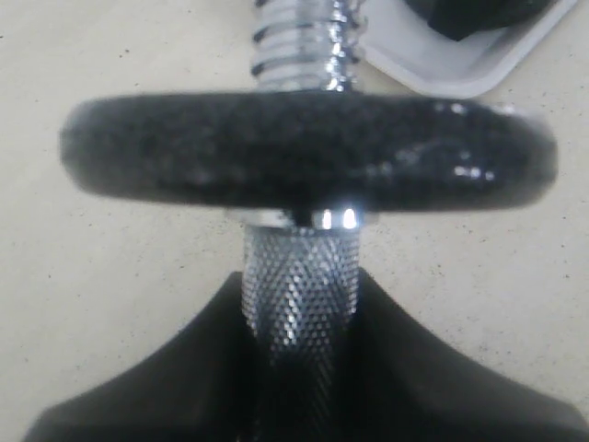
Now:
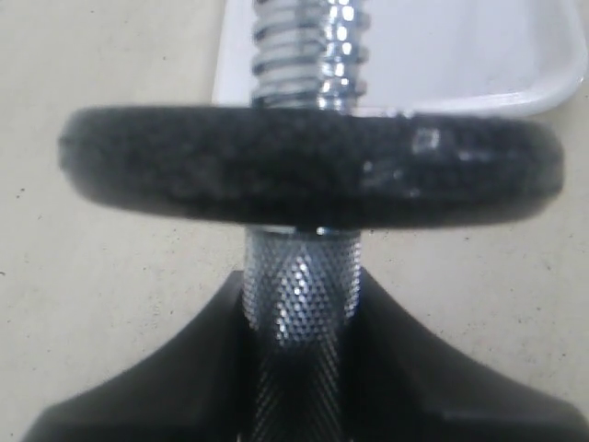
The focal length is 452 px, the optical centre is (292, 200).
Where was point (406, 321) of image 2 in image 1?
on the gripper
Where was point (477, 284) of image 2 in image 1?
[563, 325]
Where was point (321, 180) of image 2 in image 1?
moved
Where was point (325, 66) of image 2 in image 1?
moved
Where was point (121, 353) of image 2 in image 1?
[181, 244]
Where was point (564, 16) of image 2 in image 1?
out of view
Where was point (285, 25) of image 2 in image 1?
moved
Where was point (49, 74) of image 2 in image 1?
out of view
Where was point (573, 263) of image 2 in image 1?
out of view
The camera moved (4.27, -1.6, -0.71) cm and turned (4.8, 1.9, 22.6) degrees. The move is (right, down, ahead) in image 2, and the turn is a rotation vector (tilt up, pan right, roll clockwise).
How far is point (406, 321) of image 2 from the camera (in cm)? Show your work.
Same point in image 1: it moves with the camera, so can't triangulate
Depth ~ 9.2 cm
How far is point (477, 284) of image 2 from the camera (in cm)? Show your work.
Same point in image 1: (563, 325)
Lens distortion: small
Corrected for the turn = (563, 325) rotated by (-4.8, -1.9, -22.6) degrees = (582, 251)
Shift in x = 582 - 477 = 105 px
Pixels from centre = 582 - 292 = 290 px
Depth = (focal length * move right - pixels from centre * move ahead) / shift = (452 * 4.27 - 290 * (-0.71)) / 105 = (1930.04 - (-205.9)) / 105 = 2135.94 / 105 = 20.3 cm
